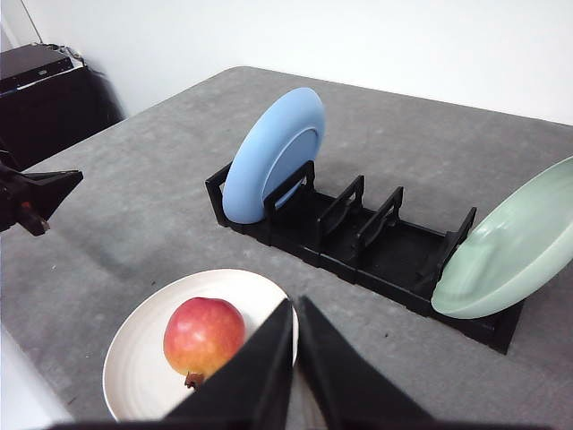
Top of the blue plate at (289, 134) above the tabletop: 0.184 m.
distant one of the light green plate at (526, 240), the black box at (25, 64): The black box.
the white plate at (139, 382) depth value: 0.413 m.
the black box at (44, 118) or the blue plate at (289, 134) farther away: The black box.
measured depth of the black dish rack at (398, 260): 0.496 m.
